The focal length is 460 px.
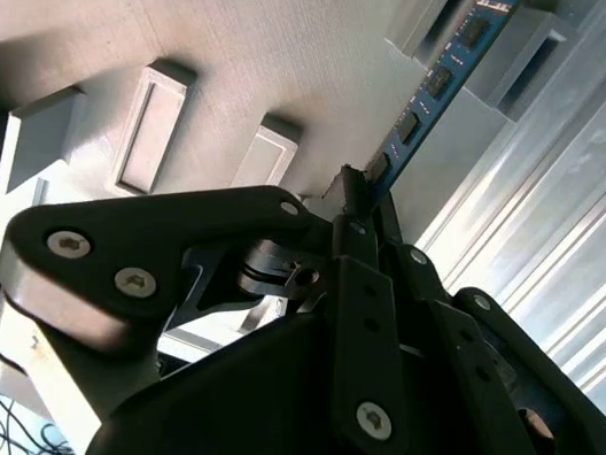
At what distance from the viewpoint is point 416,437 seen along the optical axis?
0.242 ft

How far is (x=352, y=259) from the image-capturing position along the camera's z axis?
103 mm

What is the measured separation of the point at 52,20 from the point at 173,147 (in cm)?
6.3

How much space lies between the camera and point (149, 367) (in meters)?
0.077

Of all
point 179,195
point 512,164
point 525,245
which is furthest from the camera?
point 525,245

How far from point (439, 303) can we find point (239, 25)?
0.422 feet

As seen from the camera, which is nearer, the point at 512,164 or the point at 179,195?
the point at 179,195

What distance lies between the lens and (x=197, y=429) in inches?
2.41

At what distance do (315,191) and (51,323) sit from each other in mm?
142

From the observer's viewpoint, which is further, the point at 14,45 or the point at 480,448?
the point at 14,45

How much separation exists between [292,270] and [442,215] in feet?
0.390

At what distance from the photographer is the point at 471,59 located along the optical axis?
13.3cm

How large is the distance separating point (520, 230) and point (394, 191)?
0.068 meters

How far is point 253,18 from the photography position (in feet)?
0.558

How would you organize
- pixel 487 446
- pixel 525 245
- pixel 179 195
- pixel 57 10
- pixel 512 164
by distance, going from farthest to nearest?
1. pixel 525 245
2. pixel 512 164
3. pixel 57 10
4. pixel 179 195
5. pixel 487 446

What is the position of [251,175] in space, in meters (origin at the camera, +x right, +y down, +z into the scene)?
(-0.021, -0.022, 0.192)

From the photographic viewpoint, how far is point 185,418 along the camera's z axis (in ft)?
0.203

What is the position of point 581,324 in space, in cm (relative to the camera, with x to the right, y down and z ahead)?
(15.3, 5.3, 24.0)

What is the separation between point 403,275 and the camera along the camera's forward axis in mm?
117

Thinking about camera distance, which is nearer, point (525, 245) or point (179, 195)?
point (179, 195)

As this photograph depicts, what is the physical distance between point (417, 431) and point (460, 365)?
0.051 feet

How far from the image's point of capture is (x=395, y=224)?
0.145m

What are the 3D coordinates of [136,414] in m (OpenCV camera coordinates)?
(-0.022, 0.024, 0.060)
